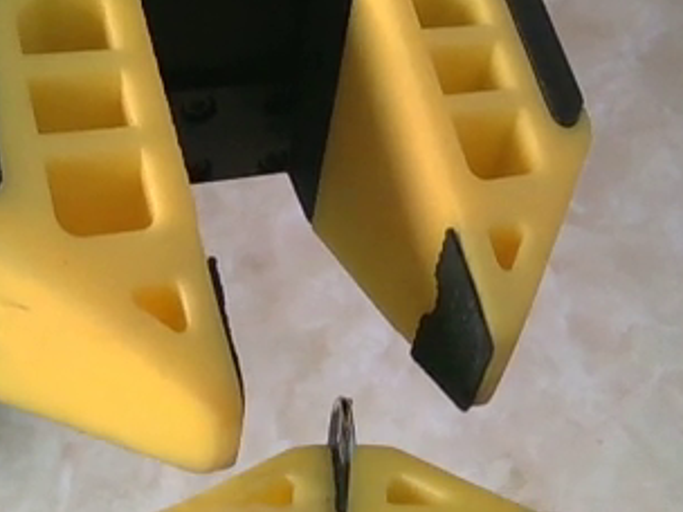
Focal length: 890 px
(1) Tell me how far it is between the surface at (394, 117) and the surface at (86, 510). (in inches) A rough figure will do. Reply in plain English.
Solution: Approximately 16 inches.
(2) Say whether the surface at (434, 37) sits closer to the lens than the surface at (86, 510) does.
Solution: yes
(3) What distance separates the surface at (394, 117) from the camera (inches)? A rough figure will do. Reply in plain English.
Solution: Looks like 5 inches.
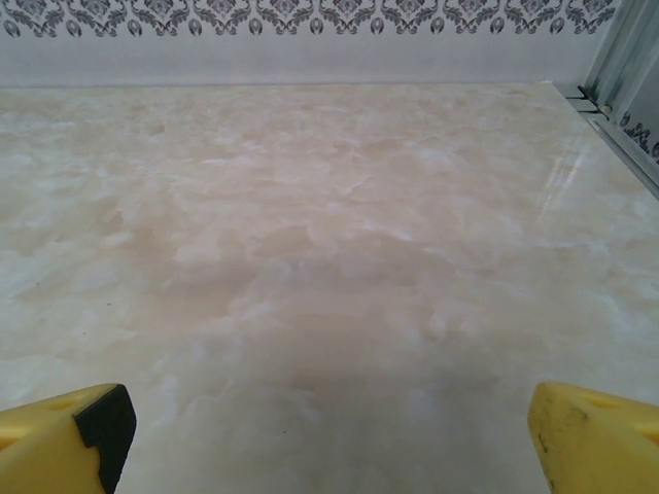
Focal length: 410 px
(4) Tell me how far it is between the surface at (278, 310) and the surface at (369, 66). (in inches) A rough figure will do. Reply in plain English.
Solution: Approximately 12 inches.
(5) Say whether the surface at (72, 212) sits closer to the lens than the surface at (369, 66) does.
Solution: yes
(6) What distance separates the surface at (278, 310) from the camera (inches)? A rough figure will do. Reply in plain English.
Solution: Looks like 8 inches.
